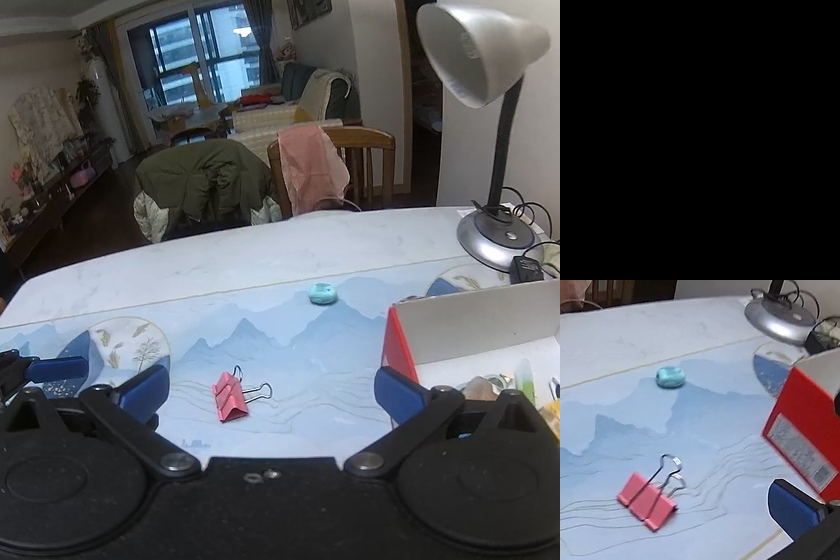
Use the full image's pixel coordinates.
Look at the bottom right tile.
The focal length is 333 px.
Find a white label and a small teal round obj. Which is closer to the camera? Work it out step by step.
White label: at (801, 454), depth ≈ 34.8 cm
Small teal round obj: at (671, 378), depth ≈ 43.2 cm
Comparison: 34.8 < 43.2
Answer: white label
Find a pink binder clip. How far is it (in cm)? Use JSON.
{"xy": [647, 507], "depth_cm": 28.9}
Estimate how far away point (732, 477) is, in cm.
34.7
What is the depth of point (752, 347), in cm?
56.7
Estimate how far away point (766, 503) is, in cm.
32.5
